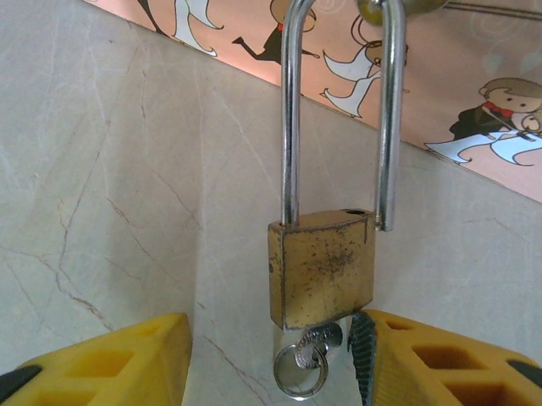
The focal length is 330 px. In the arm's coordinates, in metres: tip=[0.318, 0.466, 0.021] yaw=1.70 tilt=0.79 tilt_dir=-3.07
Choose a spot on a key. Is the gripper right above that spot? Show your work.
Key: pixel (320, 341)
Spot straight below the gripper: (272, 329)
Gap right in the image ≈ 0.014 m
Gap up in the image ≈ -0.003 m
Image right, in the arm's axes = (cos(yaw), sin(yaw)) = (cos(1.70), sin(1.70)) = (-0.129, 0.992)
Image up, in the arm's axes = (-sin(yaw), cos(yaw)) = (-0.992, -0.129)
Move = gap right · image right + gap up · image up = 0.014 · (-0.129, 0.992) + (-0.003) · (-0.992, -0.129) = (0.001, 0.014) m
Target = tip + move = (0.318, 0.466) + (0.001, 0.014) = (0.319, 0.480) m
Length of the move = √(0.001² + 0.014²) = 0.014 m
Lined up (within 0.02 m)? 0.014 < 0.02, so yes
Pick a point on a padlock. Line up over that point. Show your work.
Padlock: pixel (322, 269)
Spot straight below the gripper: (272, 329)
Gap right in the image ≈ 0.011 m
Gap up in the image ≈ 0.015 m
Image right, in the arm's axes = (cos(yaw), sin(yaw)) = (cos(1.70), sin(1.70)) = (-0.129, 0.992)
Image up, in the arm's axes = (-sin(yaw), cos(yaw)) = (-0.992, -0.129)
Move = gap right · image right + gap up · image up = 0.011 · (-0.129, 0.992) + 0.015 · (-0.992, -0.129) = (-0.016, 0.009) m
Target = tip + move = (0.318, 0.466) + (-0.016, 0.009) = (0.302, 0.475) m
Length of the move = √((-0.016)² + 0.009²) = 0.018 m
Lined up before the move (within 0.02 m)? 0.018 < 0.02, so yes
